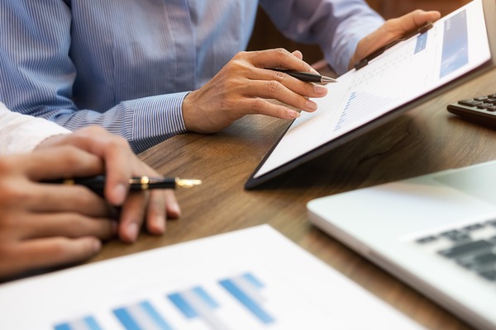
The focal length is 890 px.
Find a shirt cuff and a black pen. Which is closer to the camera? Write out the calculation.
Shirt cuff: pixel (156, 120), depth: about 97.8 cm
Black pen: pixel (132, 183), depth: about 73.2 cm
Depths: 73.2 < 97.8
Closer to the camera: black pen
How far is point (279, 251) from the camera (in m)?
0.710
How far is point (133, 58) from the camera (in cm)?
112.8
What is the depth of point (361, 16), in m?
1.341
